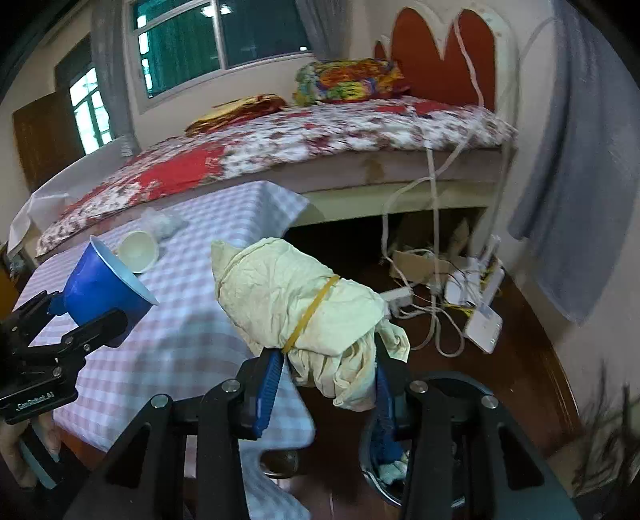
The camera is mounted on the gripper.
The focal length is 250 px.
Checking: how far is pixel [501, 410] from my camera right now?
That's 54 millimetres.
distance from camera to pixel [235, 420]?
Roughly 64 millimetres from the viewpoint.
Is pixel [141, 191] further away from the camera than pixel [460, 220]? True or false?
False.
At what distance from the camera does pixel [421, 275] appear?
The depth is 754 millimetres.
Please tell me the depth of pixel [399, 297] as seen from the camera.
Maybe 704 millimetres.
What's the camera's distance to pixel [313, 397]?
Close to 576 millimetres.
